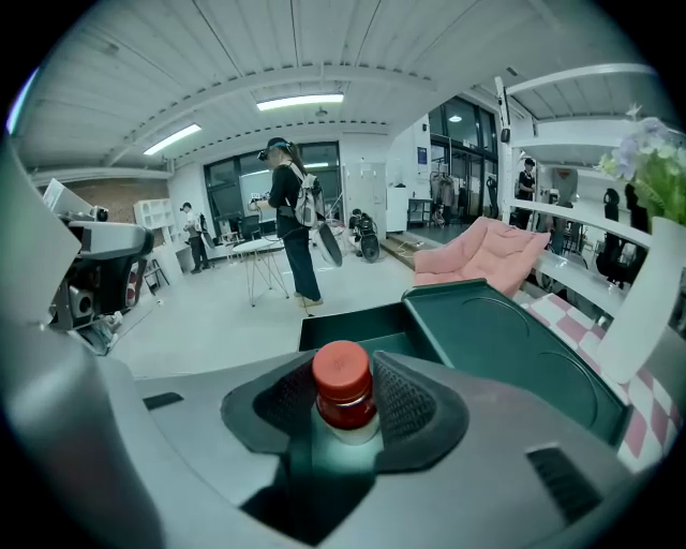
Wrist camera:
Input: I need to know if the standing person at pixel (288, 214) is closer than 3.3 feet to the camera.
Options: No | Yes
Output: No
Input: What distance separates the pink chair at pixel (481, 248) from the camera?
Options: 4.9 feet | 3.3 feet
Output: 3.3 feet
Input: Which one is farther, camera-wise: pixel (459, 216) or the open dark green box at pixel (360, 326)?
Options: pixel (459, 216) | the open dark green box at pixel (360, 326)
Output: pixel (459, 216)
